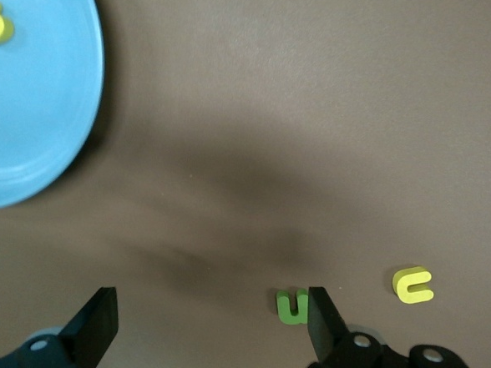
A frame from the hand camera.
Prompt: Looking at this shot, is the blue plate at (33, 86) on the right side of the fingertips?
A. No
B. Yes
Response: A

Prompt: Considering only up and down in the image, which one takes the gripper toward the blue plate at (33, 86)?
A. up
B. down
Response: A

